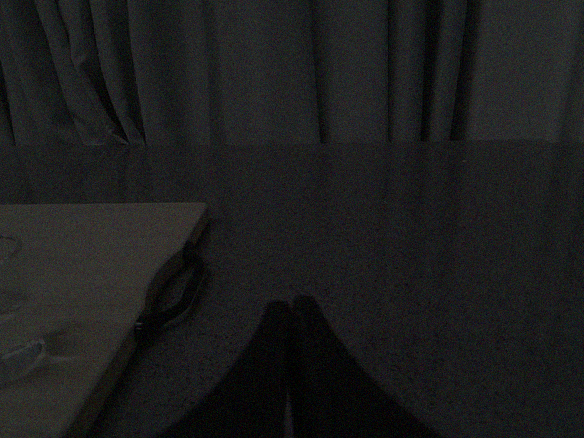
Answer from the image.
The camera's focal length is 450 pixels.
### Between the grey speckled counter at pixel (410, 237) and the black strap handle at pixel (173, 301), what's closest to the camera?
black strap handle

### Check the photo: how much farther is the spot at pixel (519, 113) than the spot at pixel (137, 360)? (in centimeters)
44.6

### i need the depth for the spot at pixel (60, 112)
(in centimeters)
75.3

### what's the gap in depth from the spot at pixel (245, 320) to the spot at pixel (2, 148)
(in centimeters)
47.7

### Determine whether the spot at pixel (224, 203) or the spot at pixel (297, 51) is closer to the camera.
spot at pixel (224, 203)

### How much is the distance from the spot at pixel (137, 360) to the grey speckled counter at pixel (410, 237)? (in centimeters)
24.3

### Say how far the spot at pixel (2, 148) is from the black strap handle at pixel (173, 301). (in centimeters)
63.5

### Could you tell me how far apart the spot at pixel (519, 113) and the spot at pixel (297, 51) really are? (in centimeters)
35.8

